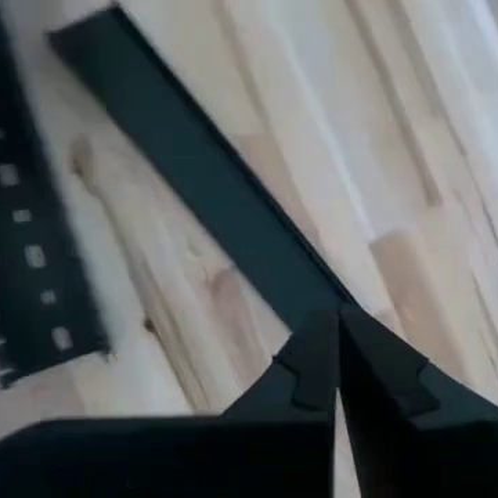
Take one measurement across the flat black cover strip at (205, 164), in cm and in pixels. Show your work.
Actual size ~ 5.1 cm
Edges: (175, 190), (230, 144)
Size in the image = sqrt((230 - 175)**2 + (190 - 144)**2) = 72 px
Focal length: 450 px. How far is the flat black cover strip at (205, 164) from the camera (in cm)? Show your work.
Depth = focal length * actual size / size in the image = 450 * 5.1 / 72 = 31.9 cm
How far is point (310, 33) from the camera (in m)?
0.357
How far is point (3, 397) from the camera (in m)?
0.245
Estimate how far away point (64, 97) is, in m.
0.280
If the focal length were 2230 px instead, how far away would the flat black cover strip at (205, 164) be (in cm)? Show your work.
Depth = focal length * actual size / size in the image = 2230 * 5.1 / 72 = 158.0 cm
